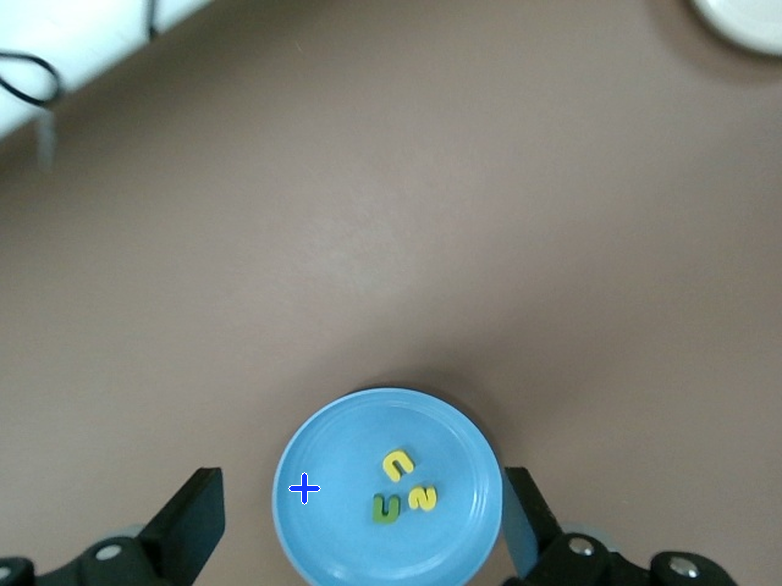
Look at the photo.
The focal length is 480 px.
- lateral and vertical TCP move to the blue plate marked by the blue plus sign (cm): left: 7, then down: 13
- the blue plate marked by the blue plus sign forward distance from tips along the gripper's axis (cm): 24
